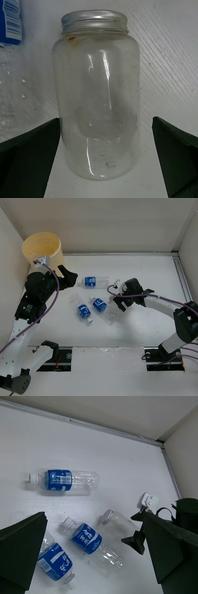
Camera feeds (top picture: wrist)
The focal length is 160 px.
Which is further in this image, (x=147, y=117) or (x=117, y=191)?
(x=117, y=191)

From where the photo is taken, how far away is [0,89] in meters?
0.184

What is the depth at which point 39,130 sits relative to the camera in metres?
0.115

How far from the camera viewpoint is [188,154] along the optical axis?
0.246 ft

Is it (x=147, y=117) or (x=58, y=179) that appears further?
(x=58, y=179)

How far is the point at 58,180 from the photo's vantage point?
0.689 feet

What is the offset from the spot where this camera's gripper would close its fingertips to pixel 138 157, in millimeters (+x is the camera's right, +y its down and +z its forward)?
(43, 53, 50)

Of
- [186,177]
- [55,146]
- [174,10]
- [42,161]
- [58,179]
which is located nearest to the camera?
[186,177]

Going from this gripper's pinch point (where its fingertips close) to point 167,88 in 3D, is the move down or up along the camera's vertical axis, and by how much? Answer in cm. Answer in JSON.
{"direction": "up", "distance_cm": 3.3}

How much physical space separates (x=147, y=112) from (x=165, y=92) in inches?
1.22

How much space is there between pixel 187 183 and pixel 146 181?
0.149 meters

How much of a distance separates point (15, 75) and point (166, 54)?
16.3 centimetres

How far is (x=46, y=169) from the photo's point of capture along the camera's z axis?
0.393ft

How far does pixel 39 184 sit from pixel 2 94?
0.118 metres

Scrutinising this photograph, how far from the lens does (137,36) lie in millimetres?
167

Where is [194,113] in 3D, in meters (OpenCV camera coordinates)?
(0.115, 0.018, 0.185)

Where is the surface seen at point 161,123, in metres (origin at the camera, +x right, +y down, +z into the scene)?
(0.048, 0.018, 0.121)

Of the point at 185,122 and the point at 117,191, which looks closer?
the point at 185,122

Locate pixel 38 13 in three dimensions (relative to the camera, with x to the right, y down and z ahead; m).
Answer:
(-0.059, -0.085, 0.165)

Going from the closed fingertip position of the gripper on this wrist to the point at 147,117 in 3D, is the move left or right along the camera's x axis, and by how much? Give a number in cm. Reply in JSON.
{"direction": "right", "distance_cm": 5.0}

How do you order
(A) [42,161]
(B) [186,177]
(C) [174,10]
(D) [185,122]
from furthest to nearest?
(D) [185,122] > (C) [174,10] > (A) [42,161] > (B) [186,177]

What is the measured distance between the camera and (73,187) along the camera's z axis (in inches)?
8.36

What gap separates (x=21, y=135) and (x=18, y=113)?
0.093 meters

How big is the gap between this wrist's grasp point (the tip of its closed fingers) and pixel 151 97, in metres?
0.066

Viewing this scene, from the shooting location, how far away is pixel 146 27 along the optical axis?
6.50 inches

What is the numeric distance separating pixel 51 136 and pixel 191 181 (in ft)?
0.324

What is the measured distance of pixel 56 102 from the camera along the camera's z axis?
18.6 cm
